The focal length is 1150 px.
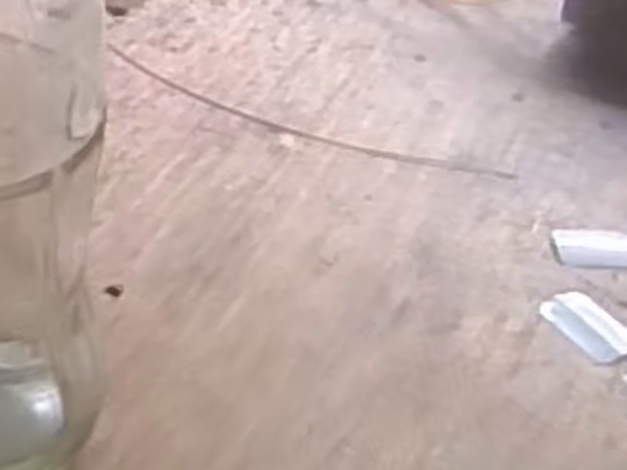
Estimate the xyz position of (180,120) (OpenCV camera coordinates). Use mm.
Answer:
(-60, -51, 515)

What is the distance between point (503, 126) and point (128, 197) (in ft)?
0.589

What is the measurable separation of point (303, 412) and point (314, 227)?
0.100 metres

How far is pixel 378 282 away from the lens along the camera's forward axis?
1.452 feet

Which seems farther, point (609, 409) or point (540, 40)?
point (540, 40)

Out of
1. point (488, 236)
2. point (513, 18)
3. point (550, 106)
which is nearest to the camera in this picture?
point (488, 236)

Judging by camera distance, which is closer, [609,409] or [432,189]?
[609,409]

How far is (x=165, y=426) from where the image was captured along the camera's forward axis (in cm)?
37.3

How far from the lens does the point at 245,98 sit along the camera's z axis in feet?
1.753

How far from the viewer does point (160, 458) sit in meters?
0.363

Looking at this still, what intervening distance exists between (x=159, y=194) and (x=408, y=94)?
143mm

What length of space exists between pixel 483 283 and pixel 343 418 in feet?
0.304

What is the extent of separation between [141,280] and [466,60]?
0.232m

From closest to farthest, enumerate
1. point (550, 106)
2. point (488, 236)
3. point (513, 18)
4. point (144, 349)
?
point (144, 349) → point (488, 236) → point (550, 106) → point (513, 18)

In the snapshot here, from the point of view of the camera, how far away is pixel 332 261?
451 mm

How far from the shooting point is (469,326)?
430 millimetres

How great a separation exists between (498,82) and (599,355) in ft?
0.593

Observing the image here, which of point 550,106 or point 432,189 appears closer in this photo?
point 432,189

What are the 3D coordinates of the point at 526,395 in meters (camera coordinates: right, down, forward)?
(0.072, 0.054, 0.406)

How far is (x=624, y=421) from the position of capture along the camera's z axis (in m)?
0.404

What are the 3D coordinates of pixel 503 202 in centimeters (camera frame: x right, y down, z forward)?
(7.9, -1.4, 49.2)

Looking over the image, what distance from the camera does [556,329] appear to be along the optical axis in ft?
1.428

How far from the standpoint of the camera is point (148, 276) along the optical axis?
0.427 metres
